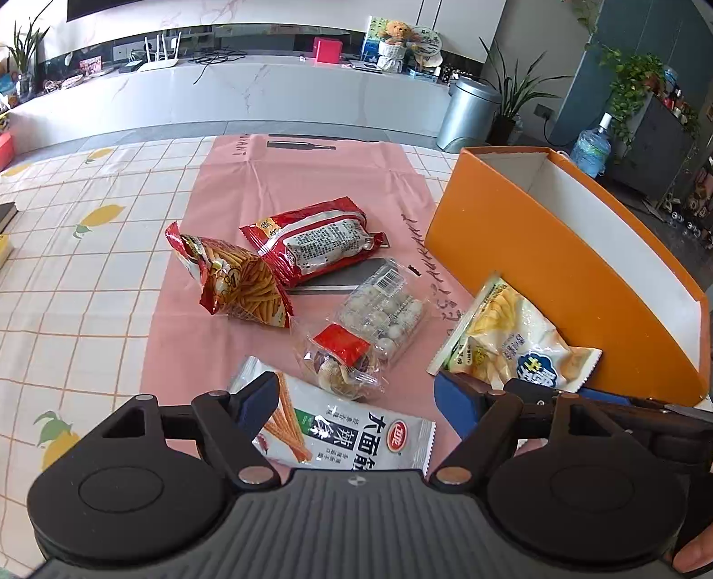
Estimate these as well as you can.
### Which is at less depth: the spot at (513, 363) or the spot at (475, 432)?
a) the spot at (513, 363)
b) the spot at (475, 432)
b) the spot at (475, 432)

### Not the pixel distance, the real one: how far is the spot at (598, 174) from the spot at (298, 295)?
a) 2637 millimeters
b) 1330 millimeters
a) 2637 millimeters

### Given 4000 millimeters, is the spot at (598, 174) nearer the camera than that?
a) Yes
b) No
a) Yes

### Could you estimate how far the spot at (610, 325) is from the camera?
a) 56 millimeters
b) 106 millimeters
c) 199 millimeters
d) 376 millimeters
c) 199 millimeters

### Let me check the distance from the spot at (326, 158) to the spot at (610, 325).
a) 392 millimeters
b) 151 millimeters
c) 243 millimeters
a) 392 millimeters

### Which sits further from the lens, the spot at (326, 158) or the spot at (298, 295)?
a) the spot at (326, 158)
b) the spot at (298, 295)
a) the spot at (326, 158)

